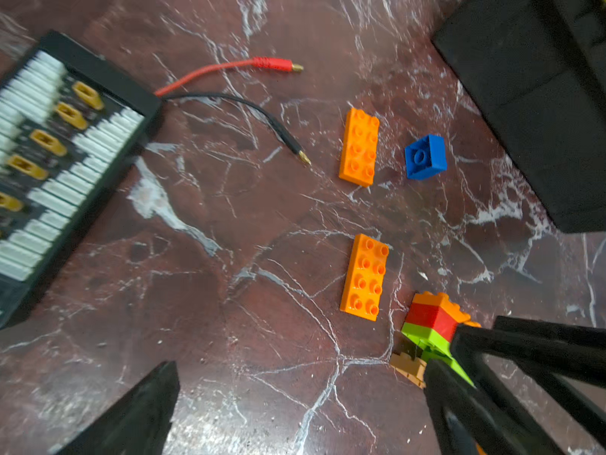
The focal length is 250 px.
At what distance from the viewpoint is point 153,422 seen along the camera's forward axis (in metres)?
0.080

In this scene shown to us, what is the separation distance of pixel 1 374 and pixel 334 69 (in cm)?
30.8

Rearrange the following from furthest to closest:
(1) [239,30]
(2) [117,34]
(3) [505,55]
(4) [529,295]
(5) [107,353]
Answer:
(4) [529,295] → (3) [505,55] → (1) [239,30] → (2) [117,34] → (5) [107,353]

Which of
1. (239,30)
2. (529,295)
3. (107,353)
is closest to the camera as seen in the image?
(107,353)

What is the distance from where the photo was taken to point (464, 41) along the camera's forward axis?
0.960ft

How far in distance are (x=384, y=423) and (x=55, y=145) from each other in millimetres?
296

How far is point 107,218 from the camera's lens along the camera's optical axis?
0.157 meters

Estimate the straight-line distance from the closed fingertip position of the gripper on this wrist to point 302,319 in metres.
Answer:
0.107

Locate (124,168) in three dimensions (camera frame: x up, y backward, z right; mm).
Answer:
(35, -159, -113)

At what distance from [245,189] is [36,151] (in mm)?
116

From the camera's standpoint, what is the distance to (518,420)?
0.351ft

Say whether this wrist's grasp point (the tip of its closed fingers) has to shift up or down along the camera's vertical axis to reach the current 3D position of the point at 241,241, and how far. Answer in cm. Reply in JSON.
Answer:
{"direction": "up", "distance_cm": 4.1}

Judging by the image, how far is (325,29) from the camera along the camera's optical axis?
0.250m

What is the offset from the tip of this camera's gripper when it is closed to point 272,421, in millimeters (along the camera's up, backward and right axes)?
(-79, -86, -20)

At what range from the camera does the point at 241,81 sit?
0.678 ft

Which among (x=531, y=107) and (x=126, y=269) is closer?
(x=126, y=269)

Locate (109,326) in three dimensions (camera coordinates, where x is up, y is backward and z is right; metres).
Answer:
(-0.055, -0.151, -0.116)

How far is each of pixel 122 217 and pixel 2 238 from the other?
2.02 inches

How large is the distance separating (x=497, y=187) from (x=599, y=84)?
12.1 cm

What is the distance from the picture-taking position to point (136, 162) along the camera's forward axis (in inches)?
6.62

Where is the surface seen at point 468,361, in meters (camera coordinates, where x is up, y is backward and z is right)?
(-0.062, -0.126, 0.081)

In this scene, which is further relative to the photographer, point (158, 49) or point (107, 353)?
point (158, 49)

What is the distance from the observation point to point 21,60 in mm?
136

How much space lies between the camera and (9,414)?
0.129 metres

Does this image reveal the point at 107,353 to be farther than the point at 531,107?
No

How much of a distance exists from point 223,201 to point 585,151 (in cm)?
39.7

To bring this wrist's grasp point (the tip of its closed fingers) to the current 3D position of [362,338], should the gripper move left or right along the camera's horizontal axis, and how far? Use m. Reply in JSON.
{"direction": "right", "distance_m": 0.053}
